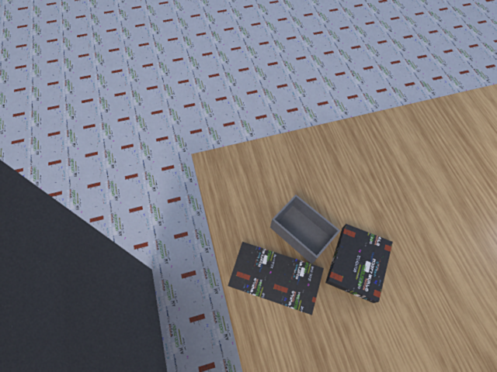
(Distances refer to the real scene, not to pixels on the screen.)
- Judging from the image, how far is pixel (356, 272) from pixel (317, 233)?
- 87mm
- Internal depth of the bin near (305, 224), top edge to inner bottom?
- 40mm
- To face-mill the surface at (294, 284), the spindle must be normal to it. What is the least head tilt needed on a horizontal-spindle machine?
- 81 degrees
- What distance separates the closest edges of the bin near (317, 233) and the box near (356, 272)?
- 8mm
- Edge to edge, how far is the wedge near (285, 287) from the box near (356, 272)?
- 9mm
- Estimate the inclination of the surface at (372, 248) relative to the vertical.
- 90 degrees
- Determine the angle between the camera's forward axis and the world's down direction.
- 26 degrees
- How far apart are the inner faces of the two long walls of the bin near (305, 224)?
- 55mm
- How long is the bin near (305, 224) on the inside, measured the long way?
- 86mm
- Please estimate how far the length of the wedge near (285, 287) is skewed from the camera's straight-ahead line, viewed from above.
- 73 degrees
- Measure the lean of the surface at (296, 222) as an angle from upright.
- 90 degrees
